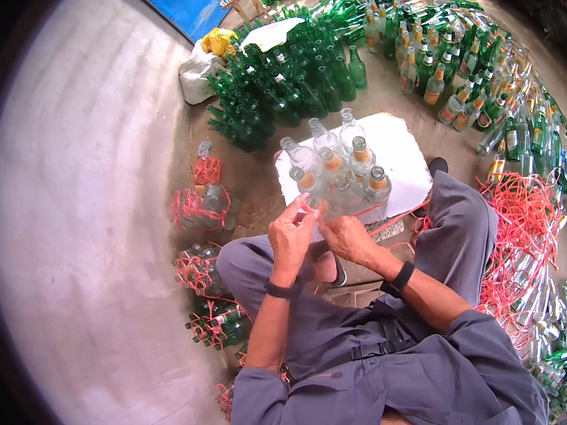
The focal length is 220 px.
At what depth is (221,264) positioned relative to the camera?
47.1 cm

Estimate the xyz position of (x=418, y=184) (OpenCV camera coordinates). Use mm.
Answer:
(391, -84, 547)

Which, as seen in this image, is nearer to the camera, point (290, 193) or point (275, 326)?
point (275, 326)

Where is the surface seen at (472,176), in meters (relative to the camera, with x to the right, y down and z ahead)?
(0.735, -0.149, 0.612)

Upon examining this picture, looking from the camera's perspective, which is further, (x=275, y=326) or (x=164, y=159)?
(x=164, y=159)

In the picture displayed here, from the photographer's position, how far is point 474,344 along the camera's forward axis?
0.564ft

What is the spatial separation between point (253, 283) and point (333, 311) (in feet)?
0.653

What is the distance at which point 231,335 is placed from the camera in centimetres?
77.0

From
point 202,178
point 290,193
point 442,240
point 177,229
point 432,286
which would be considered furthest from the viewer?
point 202,178

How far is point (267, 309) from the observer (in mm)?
367

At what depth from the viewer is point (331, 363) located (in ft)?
1.088

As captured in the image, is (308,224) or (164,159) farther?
(164,159)

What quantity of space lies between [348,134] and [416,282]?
360 millimetres

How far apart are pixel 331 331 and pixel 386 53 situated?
3.923 ft

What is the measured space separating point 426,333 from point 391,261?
18.1 centimetres

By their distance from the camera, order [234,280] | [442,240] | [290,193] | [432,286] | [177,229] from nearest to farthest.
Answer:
1. [432,286]
2. [442,240]
3. [234,280]
4. [290,193]
5. [177,229]

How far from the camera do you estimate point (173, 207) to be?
0.857 metres

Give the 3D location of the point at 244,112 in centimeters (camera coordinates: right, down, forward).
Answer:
(-17.4, -40.6, 82.4)

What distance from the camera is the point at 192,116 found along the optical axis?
4.064ft

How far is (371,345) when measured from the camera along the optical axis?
0.316 m

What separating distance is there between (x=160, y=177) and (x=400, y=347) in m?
1.138

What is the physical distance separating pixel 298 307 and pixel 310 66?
930mm

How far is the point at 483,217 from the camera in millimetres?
251
